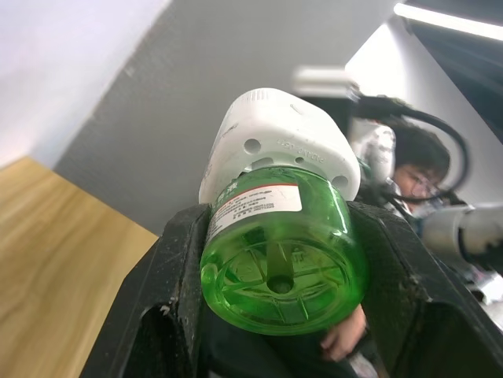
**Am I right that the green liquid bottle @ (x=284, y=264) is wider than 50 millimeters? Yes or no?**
No

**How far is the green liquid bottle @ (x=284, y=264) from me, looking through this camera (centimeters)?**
7.5 centimeters

